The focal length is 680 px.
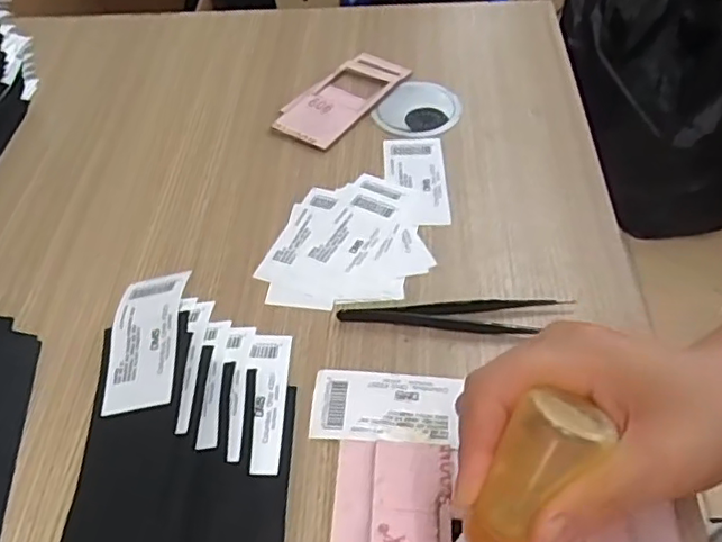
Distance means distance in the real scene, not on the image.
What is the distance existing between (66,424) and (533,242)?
0.283 m

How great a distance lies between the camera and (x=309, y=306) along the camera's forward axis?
391 mm

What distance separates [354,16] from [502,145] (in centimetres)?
21.0

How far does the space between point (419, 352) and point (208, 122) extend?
0.257m

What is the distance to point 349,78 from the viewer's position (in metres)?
0.537

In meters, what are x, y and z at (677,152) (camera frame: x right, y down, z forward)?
(0.578, -0.217, 1.310)

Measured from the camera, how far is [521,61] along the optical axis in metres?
0.551

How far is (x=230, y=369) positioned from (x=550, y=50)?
39.1 cm

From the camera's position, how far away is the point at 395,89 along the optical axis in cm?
52.2

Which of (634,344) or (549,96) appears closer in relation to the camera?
(634,344)

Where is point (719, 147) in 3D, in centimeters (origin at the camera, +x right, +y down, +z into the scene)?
(65.0, -22.4, 130.7)

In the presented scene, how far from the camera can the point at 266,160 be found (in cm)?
48.2

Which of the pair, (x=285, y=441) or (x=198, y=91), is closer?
(x=285, y=441)

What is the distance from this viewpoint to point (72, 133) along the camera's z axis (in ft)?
1.753

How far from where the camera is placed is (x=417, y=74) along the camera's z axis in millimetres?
534

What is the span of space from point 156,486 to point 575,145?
0.354 meters

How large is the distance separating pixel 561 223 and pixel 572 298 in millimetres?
64

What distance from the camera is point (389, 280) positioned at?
400 mm

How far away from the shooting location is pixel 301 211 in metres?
0.440

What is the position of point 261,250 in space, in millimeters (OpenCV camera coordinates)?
(-62, -13, 420)

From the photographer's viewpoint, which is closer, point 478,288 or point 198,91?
point 478,288

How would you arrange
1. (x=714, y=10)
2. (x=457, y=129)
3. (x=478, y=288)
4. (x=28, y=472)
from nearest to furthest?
(x=28, y=472) → (x=478, y=288) → (x=457, y=129) → (x=714, y=10)

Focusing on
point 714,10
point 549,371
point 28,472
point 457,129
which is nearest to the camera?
point 549,371
